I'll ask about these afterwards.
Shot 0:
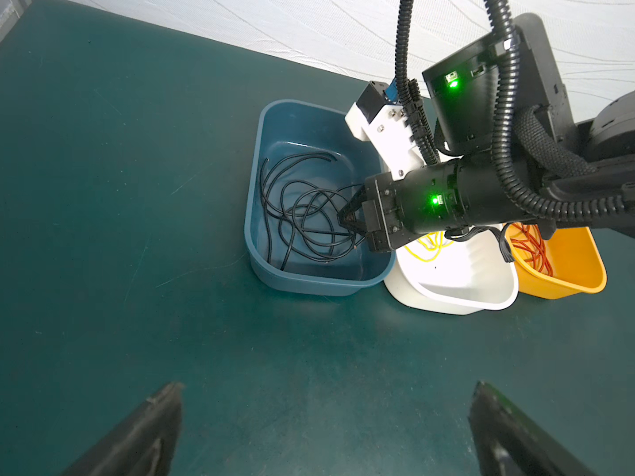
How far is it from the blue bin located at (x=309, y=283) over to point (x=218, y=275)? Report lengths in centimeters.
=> 10.9 centimeters.
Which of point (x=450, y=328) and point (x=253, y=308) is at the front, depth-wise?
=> Point (x=253, y=308).
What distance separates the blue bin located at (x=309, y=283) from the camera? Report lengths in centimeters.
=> 28.9 centimeters.
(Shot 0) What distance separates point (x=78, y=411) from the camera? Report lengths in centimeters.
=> 25.0 centimeters.
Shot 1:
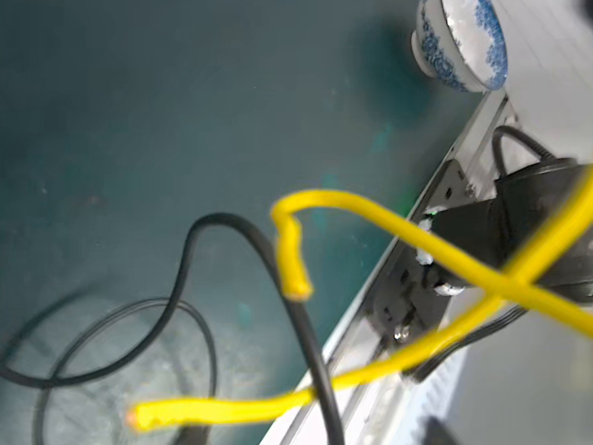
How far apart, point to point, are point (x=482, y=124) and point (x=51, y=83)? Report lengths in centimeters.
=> 44.3 centimeters.
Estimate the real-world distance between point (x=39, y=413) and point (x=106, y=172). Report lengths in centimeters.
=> 9.8 centimeters.
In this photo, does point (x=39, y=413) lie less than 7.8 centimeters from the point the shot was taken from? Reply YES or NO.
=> NO.
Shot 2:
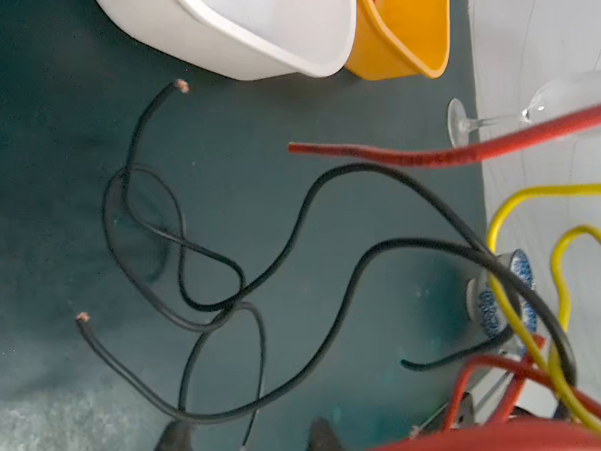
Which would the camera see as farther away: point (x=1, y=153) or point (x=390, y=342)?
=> Point (x=390, y=342).
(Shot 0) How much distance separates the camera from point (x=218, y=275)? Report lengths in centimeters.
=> 33.1 centimeters.
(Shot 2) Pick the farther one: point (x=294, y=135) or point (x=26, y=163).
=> Point (x=294, y=135).
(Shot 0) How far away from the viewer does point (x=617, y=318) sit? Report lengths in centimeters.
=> 46.2 centimeters.
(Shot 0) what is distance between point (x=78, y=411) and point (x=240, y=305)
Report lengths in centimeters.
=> 14.9 centimeters.
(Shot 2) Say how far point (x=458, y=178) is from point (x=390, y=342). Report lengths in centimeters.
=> 25.7 centimeters.
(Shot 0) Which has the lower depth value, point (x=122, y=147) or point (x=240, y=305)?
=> Point (x=240, y=305).
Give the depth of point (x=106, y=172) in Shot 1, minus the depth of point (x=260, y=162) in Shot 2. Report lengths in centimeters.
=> -9.4 centimeters.
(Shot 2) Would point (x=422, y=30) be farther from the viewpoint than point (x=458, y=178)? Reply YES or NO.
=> NO.
